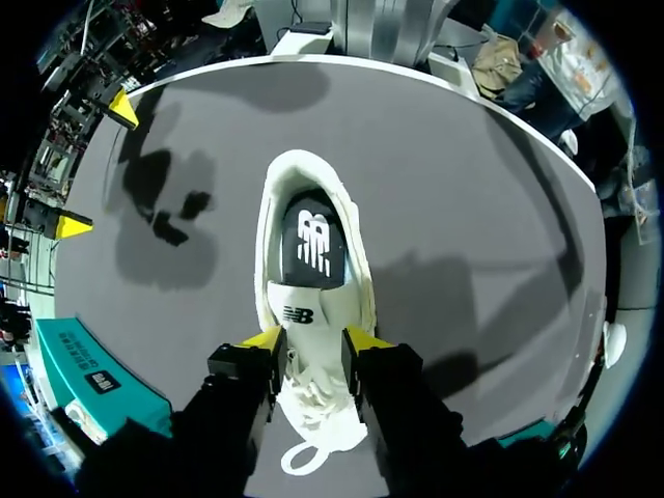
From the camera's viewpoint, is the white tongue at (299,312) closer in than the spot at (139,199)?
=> yes
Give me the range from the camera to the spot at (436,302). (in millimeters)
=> approx. 228 mm
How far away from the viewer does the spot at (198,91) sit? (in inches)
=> approx. 11.6 in
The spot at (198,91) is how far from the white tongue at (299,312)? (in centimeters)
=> approx. 44.7 cm
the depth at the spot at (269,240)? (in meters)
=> approx. 0.168 m
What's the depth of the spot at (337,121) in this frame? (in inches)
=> approx. 10.5 in
